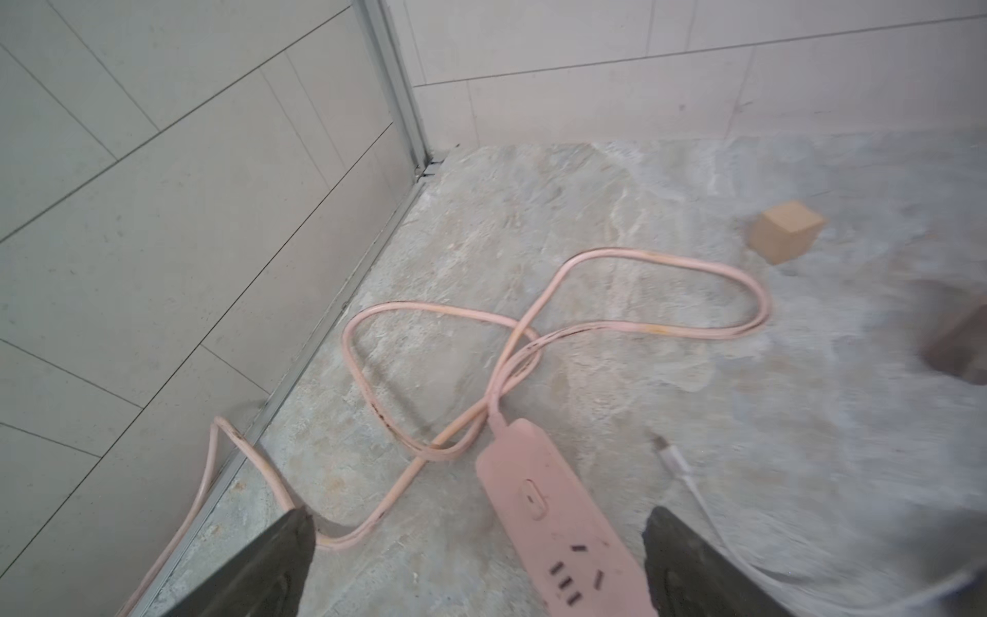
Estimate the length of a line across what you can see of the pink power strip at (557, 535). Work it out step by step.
True size ≈ 4.7 cm
Edge pixels: (521, 561), (598, 508)
Size in pixels = √((598 - 521)² + (561 - 508)²) = 93 px
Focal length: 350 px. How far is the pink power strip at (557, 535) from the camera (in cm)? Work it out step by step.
Depth = focal length × true size / size in pixels = 350 × 4.7 / 93 = 17.7 cm
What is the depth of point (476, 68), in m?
0.430
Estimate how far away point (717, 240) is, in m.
0.283
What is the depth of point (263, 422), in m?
0.296
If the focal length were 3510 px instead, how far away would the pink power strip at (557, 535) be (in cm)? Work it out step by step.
Depth = focal length × true size / size in pixels = 3510 × 4.7 / 93 = 177.4 cm
